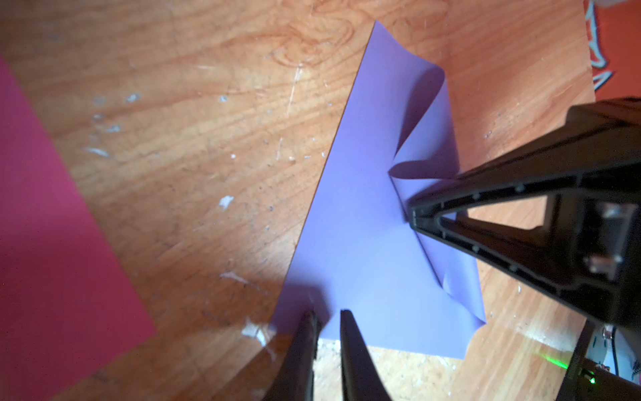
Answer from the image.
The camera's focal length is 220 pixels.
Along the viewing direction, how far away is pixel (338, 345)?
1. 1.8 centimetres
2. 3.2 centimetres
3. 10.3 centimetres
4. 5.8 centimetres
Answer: 3. 10.3 centimetres
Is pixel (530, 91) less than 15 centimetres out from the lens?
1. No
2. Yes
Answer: 1. No
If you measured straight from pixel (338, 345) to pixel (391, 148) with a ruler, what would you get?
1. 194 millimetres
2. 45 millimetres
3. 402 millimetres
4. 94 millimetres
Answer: 4. 94 millimetres
